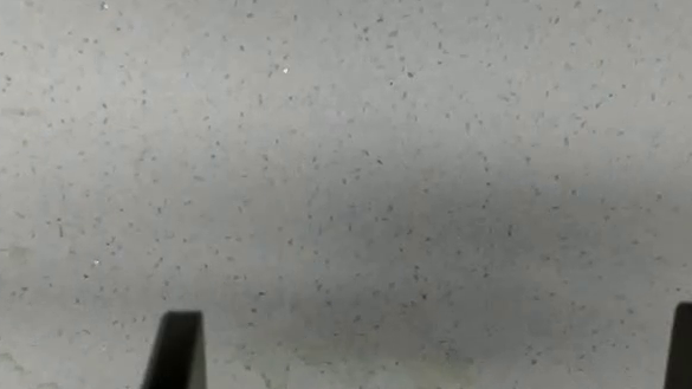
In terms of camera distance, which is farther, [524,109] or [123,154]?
[524,109]

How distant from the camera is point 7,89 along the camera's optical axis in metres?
0.40

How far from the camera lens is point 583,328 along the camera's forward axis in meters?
0.50

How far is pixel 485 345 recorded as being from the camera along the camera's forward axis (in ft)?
1.61

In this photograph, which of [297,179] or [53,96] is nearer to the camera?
[53,96]

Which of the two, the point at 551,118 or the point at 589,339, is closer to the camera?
the point at 551,118

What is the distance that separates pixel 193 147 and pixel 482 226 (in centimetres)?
15.9

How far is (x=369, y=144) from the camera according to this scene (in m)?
0.44

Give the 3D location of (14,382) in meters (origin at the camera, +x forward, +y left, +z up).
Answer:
(0.441, 0.176, -0.100)

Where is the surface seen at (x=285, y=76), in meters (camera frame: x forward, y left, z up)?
(0.423, 0.030, 0.057)

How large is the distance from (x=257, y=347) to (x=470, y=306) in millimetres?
120

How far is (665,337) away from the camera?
512mm

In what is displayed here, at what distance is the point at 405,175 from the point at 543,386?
157mm

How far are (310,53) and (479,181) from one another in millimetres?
113

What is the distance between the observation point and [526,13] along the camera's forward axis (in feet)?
1.44

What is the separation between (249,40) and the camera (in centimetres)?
41.4

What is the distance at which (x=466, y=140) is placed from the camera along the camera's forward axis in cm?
45.2

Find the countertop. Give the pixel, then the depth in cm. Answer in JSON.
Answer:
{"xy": [337, 63], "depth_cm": 42.6}
